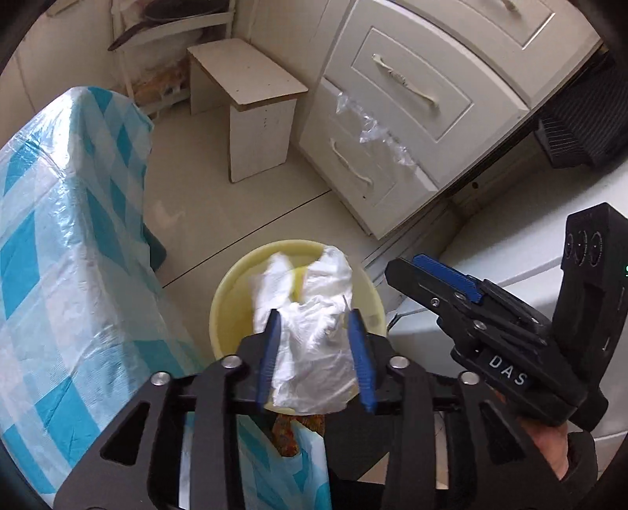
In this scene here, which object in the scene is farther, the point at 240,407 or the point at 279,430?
the point at 279,430

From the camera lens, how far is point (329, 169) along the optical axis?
54.3cm

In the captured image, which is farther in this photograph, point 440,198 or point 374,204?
point 440,198

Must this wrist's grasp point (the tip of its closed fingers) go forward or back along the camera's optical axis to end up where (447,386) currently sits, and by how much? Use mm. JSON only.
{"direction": "back", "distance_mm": 63}

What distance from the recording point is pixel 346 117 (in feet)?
1.350

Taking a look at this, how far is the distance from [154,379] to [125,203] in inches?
11.89

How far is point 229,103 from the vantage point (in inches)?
15.08

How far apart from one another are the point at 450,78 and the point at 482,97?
52mm

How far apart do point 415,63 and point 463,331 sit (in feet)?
1.193

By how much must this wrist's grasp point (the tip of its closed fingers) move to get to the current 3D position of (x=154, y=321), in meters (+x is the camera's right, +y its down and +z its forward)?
(-0.119, 0.015, 0.019)

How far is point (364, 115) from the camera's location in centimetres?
38.1

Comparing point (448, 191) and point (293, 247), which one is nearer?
point (293, 247)

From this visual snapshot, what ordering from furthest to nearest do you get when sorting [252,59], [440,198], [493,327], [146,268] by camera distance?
[440,198], [252,59], [146,268], [493,327]

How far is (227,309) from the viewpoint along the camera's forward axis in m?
0.277

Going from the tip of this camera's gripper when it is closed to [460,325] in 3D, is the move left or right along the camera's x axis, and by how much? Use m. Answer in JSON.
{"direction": "right", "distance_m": 0.072}

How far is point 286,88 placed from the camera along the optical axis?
41.0cm

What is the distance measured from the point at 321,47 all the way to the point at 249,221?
1.415ft

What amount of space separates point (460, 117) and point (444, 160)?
0.079 metres

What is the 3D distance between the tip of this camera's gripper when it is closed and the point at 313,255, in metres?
0.191

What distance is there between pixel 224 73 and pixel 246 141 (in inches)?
6.93

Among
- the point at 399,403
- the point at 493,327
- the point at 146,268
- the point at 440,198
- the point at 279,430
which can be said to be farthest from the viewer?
the point at 440,198

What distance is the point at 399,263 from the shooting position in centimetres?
13.5

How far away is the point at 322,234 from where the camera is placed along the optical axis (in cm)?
61.0

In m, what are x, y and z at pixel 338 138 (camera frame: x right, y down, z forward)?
(0.056, -0.243, 0.461)

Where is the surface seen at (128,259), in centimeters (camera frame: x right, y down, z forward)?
(-15.9, 0.3, 16.5)

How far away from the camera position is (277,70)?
16.92 inches

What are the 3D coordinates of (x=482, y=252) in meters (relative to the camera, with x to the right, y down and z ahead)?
(0.360, -0.006, 0.421)
